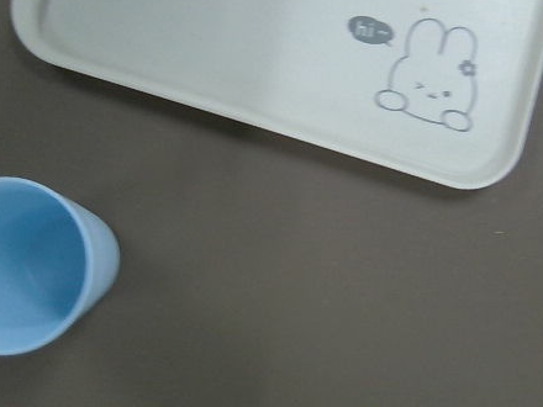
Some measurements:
[request] How far is point (301, 217) located from point (103, 233) (cm)?
[reply] 11.2 cm
[request] Determine the distance from point (497, 135) to point (135, 222). (Unit: cm)
[reply] 22.3 cm
[request] Could you estimate how far point (135, 222) is from the camera (cm)?
[reply] 34.1 cm
[request] Next, the distance between point (453, 386) and point (495, 25). (Unit: cm)
[reply] 22.1 cm
[request] At what distance from the camera does point (301, 217) appear (cm)?
[reply] 34.0 cm
[request] Estimate depth: point (103, 233). (Unit: cm)
[reply] 30.4 cm
[request] If I'm looking through this camera, how far away is point (315, 333) (cm)?
[reply] 33.6 cm
